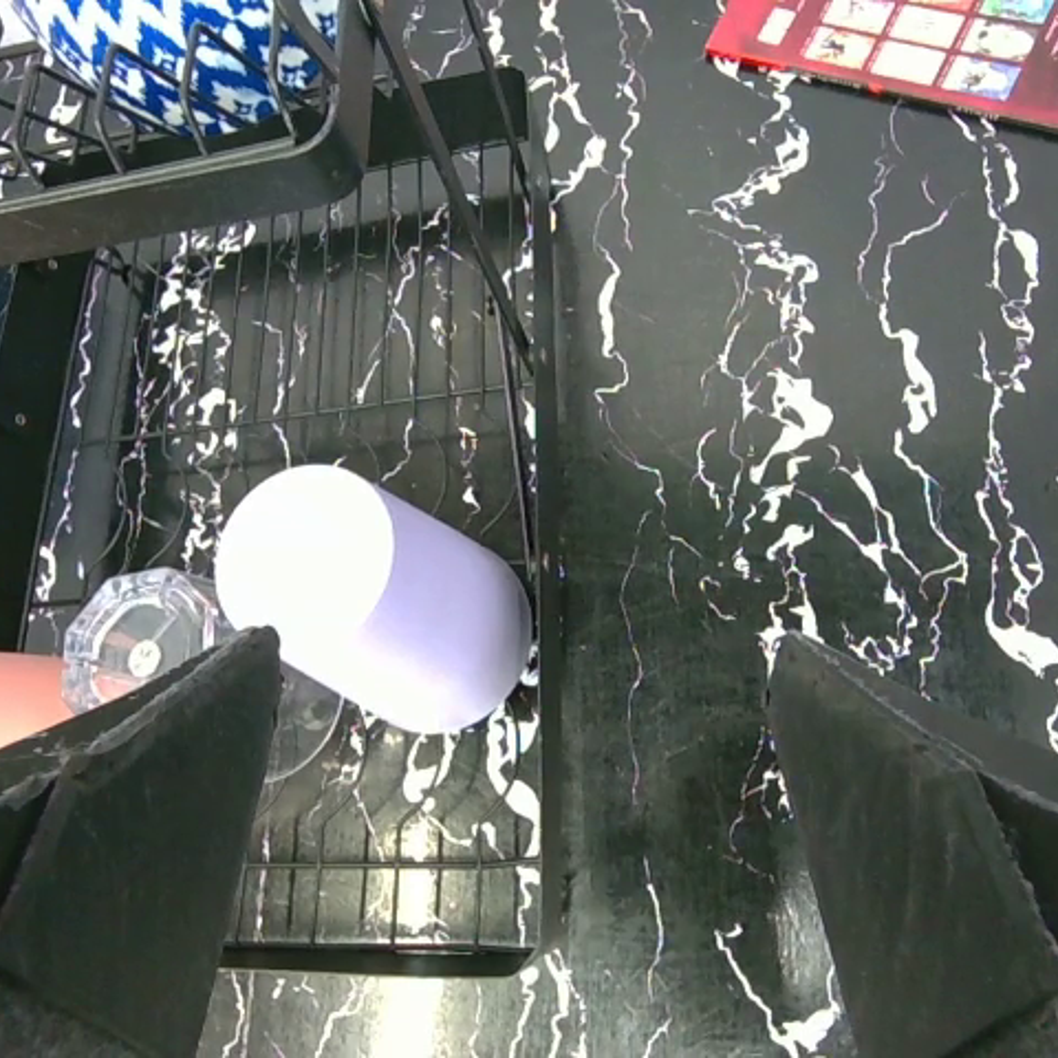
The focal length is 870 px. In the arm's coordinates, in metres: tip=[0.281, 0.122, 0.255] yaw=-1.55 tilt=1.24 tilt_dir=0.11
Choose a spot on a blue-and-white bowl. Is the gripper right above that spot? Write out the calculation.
Blue-and-white bowl: pixel (78, 31)
Where the gripper would land: (667, 774)
Error right in the picture ≈ -0.120 m
Error up in the picture ≈ 0.178 m
Picture right, in the arm's axes = (cos(yaw), sin(yaw)) = (cos(-1.55), sin(-1.55)) = (0.021, -1.000)
Picture up, in the arm's axes = (-sin(yaw), cos(yaw)) = (1.000, 0.021)
Move = error right * picture right + error up * picture up = -0.120 * (0.021, -1.000) + 0.178 * (1.000, 0.021) = (0.175, 0.124) m
Goal = tip + move = (0.281, 0.122) + (0.175, 0.124) = (0.456, 0.246) m
Length of the move = sqrt(0.175^2 + 0.124^2) = 0.214 m
Lined up (within 0.02 m)? 0.214 >= 0.02, so no
